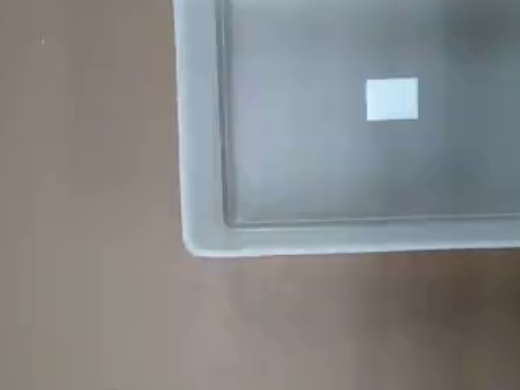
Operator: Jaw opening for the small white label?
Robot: 0.045 m
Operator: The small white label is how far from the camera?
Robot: Around 0.552 m.
